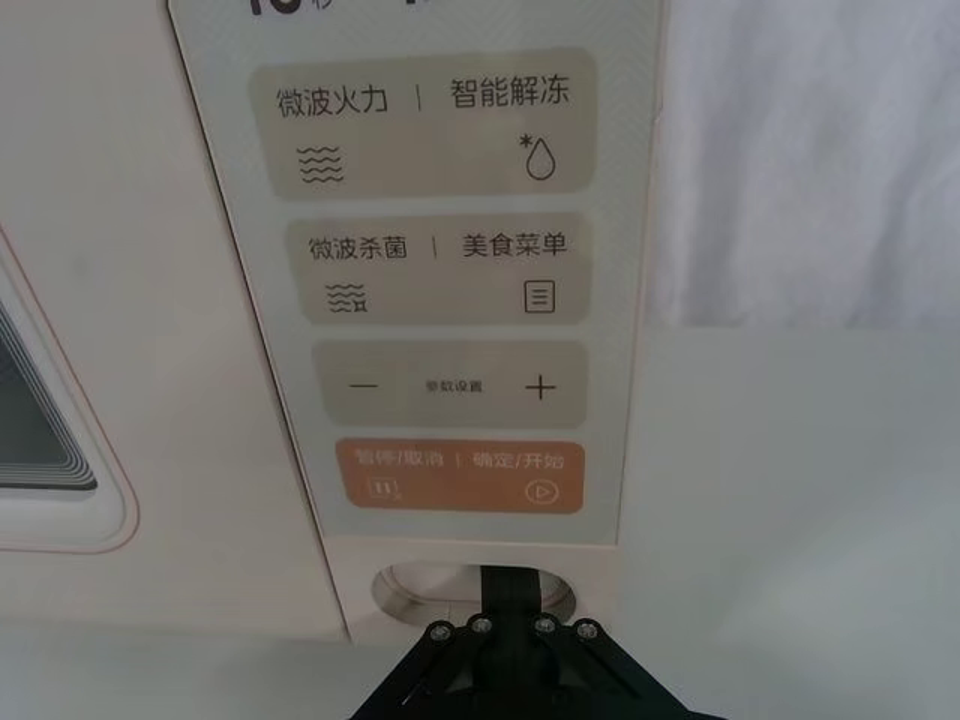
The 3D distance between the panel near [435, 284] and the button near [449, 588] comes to 10 centimeters.
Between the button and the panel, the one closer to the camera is the panel.
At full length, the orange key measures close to 6 centimeters.
